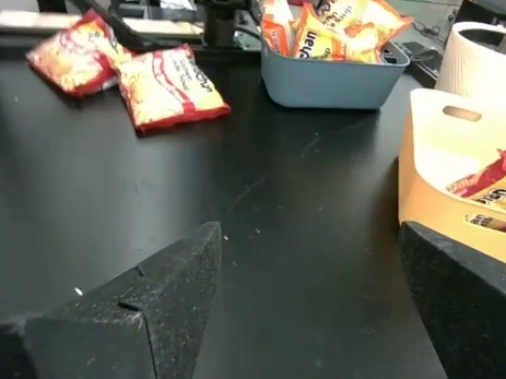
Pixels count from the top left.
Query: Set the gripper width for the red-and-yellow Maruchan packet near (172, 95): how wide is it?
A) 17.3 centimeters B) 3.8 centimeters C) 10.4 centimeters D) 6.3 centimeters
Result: C) 10.4 centimeters
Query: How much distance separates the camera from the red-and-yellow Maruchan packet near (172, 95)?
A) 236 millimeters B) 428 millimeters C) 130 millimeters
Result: B) 428 millimeters
